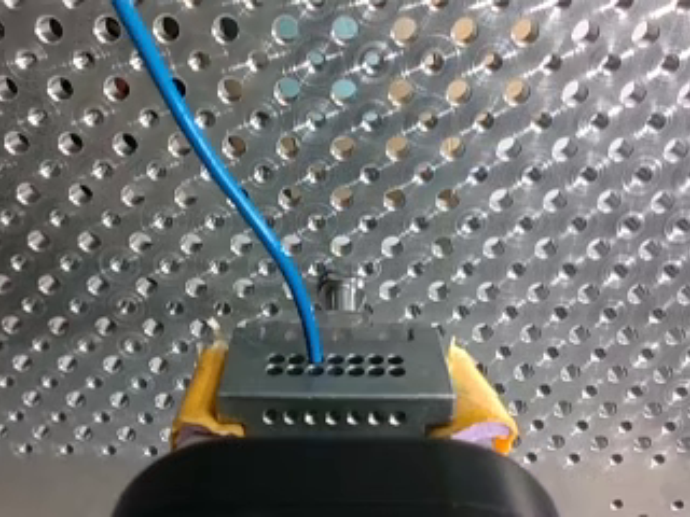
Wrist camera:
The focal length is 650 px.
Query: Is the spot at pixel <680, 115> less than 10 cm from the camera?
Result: no
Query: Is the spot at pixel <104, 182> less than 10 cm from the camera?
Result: no
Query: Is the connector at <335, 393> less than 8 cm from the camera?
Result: no
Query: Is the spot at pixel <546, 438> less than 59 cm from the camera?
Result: yes
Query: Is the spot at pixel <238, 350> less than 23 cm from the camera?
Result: yes
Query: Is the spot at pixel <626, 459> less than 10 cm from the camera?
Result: no
